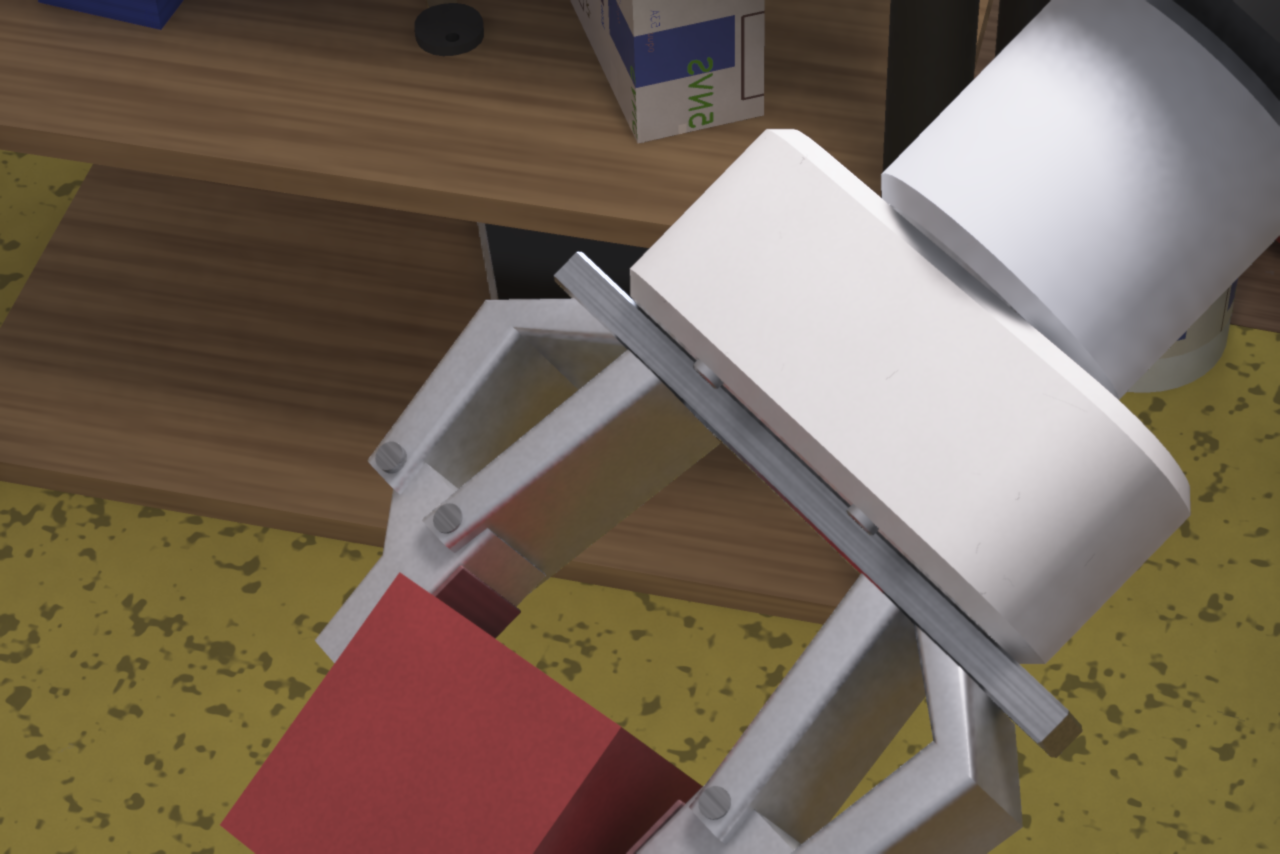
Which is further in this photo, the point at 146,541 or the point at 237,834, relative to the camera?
the point at 146,541

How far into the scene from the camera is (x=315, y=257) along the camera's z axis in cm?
95.5

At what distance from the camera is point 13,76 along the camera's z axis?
0.800 meters

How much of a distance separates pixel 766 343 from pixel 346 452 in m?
0.501

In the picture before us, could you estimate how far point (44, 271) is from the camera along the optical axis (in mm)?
954

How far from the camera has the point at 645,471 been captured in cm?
43.1

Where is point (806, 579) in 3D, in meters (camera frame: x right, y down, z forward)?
(0.049, 0.045, 0.854)

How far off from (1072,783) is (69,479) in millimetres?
320

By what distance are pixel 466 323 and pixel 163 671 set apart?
158mm

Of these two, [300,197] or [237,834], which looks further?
[300,197]

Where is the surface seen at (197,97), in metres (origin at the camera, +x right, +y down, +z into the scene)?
(-0.121, -0.090, 0.792)

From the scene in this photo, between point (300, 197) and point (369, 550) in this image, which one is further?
point (300, 197)

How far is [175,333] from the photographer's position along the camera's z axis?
0.932 metres

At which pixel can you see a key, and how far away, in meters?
(448, 28), 0.805 meters

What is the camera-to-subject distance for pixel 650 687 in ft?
2.756

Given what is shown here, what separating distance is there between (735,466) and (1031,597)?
0.502 metres

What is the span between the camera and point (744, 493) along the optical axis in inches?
34.56

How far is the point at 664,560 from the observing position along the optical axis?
2.823ft
